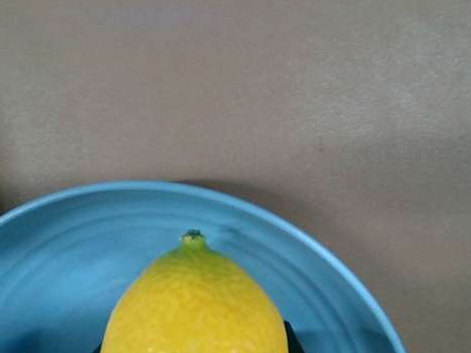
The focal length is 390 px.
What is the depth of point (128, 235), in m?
0.144
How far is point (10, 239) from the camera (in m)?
0.135
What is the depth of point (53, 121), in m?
0.153
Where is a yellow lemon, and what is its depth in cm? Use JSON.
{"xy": [195, 345], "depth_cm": 9.9}
